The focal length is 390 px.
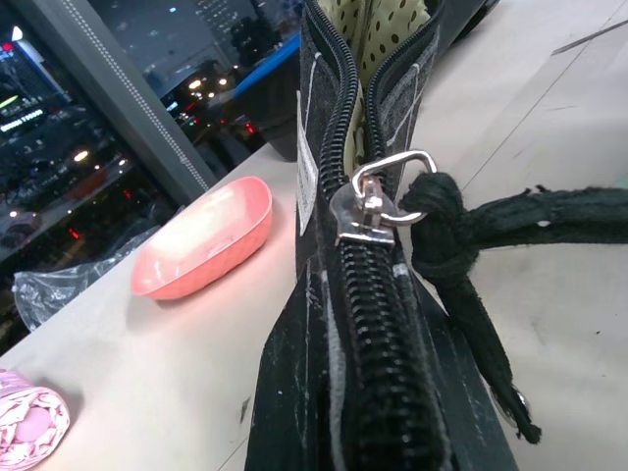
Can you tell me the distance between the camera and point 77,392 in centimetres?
33.0

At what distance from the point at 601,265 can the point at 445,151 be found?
180 mm

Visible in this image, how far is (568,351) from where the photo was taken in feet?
0.48

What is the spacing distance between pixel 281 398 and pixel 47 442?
0.29 meters

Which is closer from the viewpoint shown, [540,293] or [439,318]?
[439,318]

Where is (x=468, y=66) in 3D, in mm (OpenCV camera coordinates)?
(183, -206, 454)

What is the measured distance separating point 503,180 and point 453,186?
0.22m

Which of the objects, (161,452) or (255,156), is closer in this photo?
(161,452)

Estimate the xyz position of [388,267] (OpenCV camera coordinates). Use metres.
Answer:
(0.012, 0.004, 0.062)

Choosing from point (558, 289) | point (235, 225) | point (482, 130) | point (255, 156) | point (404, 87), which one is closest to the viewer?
point (404, 87)

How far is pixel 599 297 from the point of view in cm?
15.7

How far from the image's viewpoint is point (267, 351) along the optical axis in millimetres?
69

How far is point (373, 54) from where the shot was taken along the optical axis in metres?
0.14

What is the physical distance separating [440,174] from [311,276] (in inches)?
1.14

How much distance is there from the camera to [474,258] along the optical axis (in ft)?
0.22

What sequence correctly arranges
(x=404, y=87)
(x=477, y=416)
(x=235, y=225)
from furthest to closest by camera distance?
(x=235, y=225) → (x=404, y=87) → (x=477, y=416)

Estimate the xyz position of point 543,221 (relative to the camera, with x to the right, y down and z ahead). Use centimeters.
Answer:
(3.5, -0.3, 5.9)

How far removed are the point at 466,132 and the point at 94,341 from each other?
1.369 feet

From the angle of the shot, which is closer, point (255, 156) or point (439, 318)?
point (439, 318)

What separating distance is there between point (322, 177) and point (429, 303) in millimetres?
31

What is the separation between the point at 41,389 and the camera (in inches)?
10.58

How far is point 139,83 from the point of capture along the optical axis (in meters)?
0.68

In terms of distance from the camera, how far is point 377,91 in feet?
0.31
